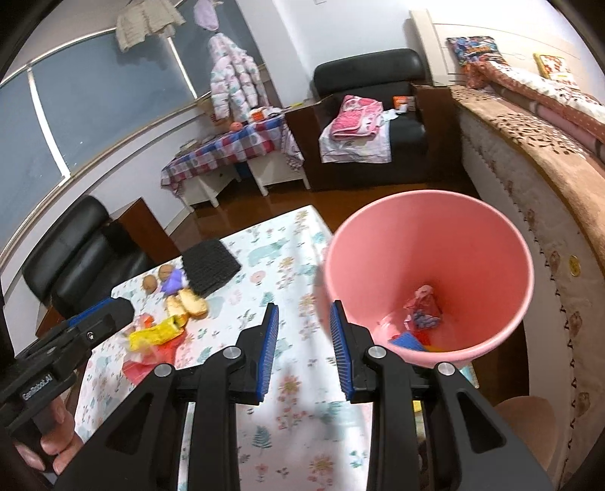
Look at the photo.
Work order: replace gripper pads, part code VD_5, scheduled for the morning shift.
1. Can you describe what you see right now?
Two black gripper jaws with blue pads reach over a patterned tablecloth with snacks and a dark cloth on it, beside a big pink tub, with black armchairs, a bed and hanging clothes around the room.
2. What's the range from the camera to the point seen at (408, 342)?
0.315 m
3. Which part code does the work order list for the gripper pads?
VD_5
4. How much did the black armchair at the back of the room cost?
Can't tell from the photo
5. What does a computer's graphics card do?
It processes and renders the images shown on the screen.
6. the surface at (438, 337) vs the surface at (242, 183), which is further away
the surface at (242, 183)
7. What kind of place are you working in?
A furnished room in a home
